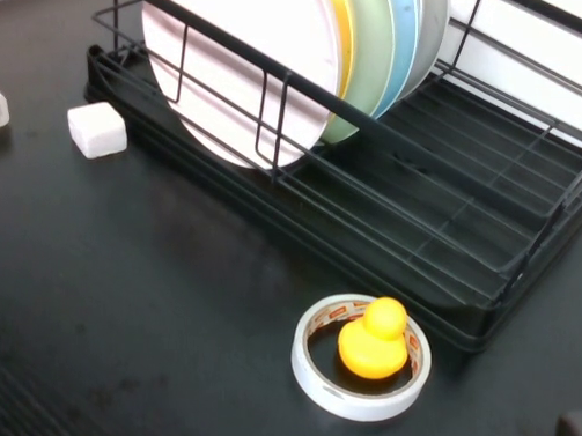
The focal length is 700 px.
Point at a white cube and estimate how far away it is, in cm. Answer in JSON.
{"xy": [95, 124], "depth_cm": 56.4}
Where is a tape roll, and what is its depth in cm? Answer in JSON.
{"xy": [360, 407], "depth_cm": 43.5}
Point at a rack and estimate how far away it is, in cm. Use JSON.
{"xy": [446, 208], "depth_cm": 59.5}
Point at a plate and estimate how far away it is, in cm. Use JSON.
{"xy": [286, 20], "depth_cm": 51.3}
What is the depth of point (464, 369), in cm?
49.0
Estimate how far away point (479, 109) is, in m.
0.71
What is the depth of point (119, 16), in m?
0.70
